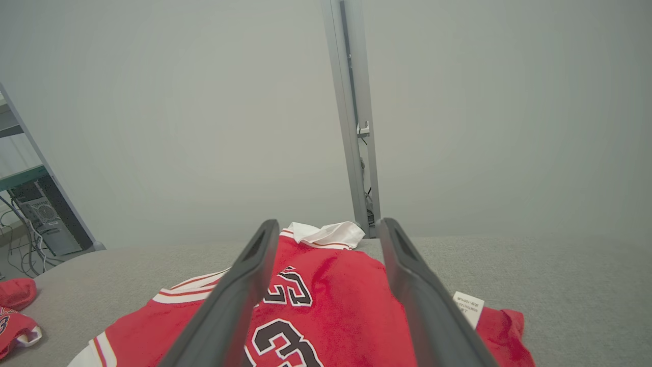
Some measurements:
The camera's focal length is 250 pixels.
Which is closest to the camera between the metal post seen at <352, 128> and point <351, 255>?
point <351, 255>
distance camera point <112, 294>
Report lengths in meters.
around 0.352 meters
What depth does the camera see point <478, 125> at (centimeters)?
around 50.1 centimeters
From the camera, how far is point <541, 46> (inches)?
around 16.6 inches
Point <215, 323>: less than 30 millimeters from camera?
no
